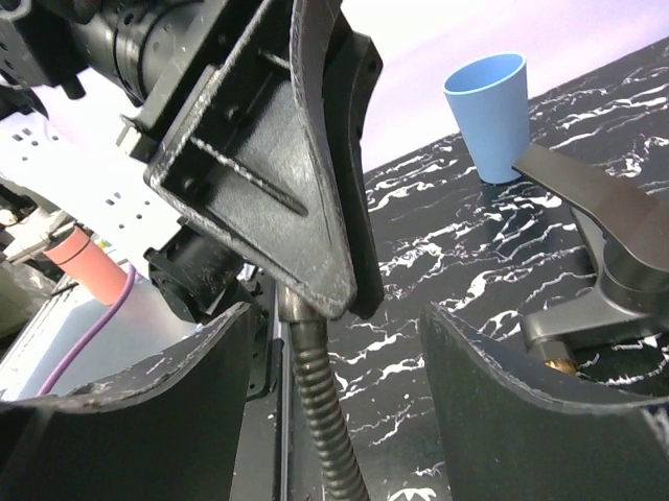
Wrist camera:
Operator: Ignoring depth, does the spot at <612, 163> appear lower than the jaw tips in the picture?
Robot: no
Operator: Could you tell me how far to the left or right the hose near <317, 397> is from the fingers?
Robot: left 6 mm
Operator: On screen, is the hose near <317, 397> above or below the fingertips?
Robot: below
